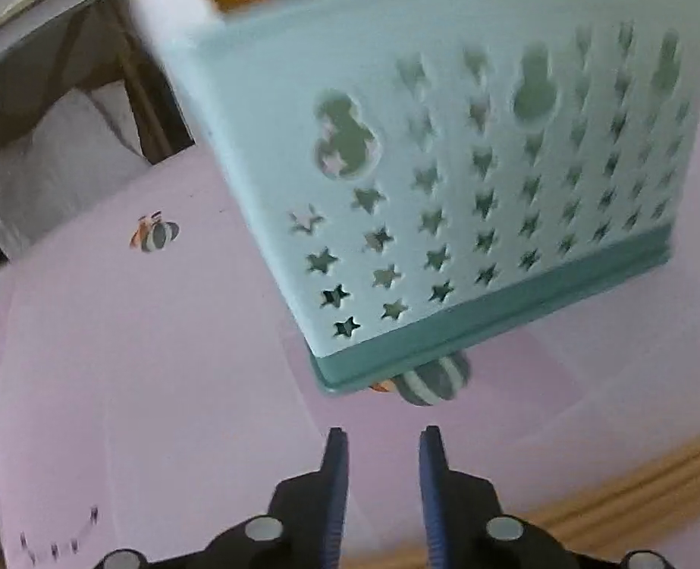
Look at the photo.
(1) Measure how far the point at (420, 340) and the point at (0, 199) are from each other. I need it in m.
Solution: 1.237 meters.
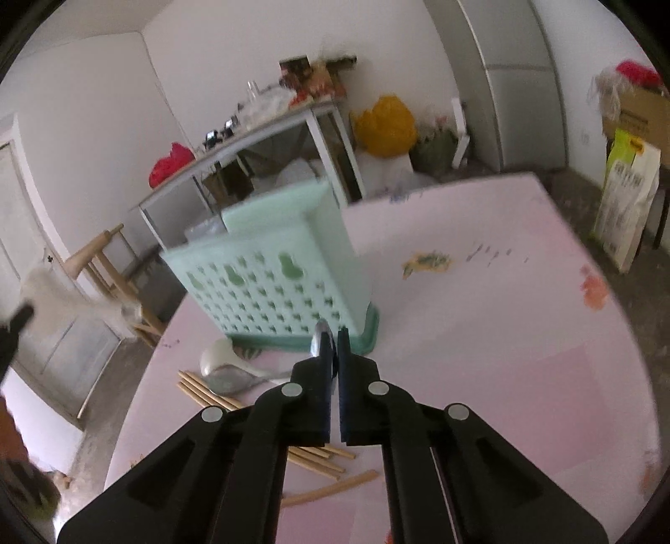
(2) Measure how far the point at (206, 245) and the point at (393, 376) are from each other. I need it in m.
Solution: 0.187 meters.
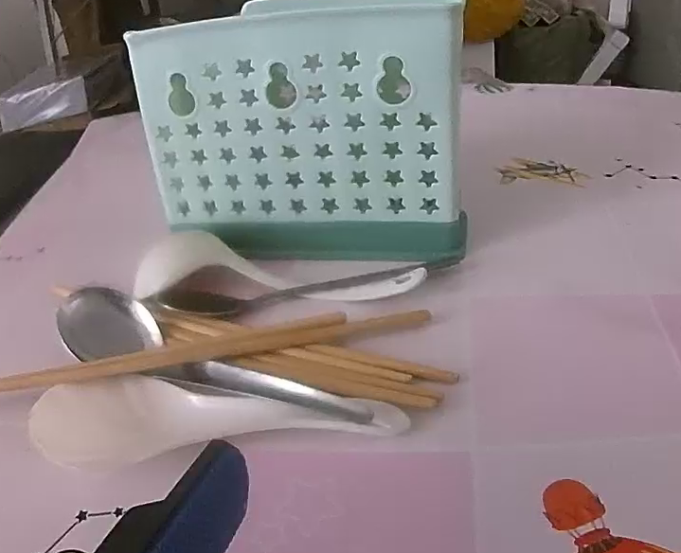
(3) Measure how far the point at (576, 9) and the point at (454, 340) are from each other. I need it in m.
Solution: 1.957 meters.
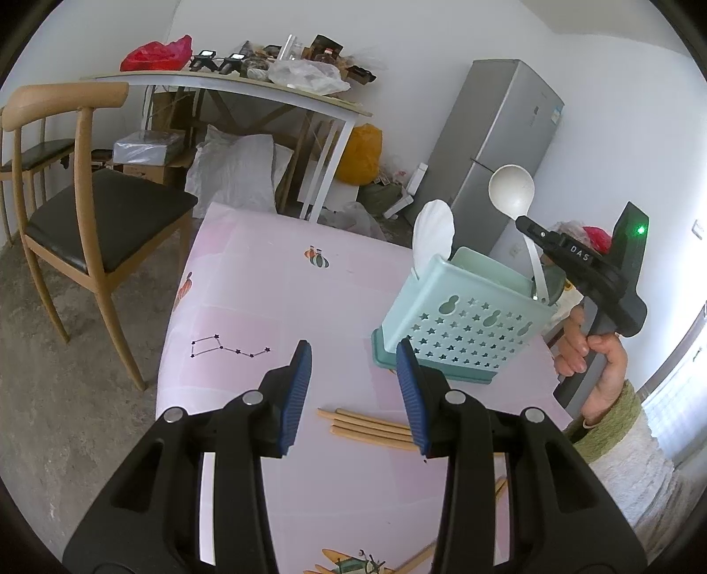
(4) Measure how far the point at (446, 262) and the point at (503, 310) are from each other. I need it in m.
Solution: 0.093 meters.
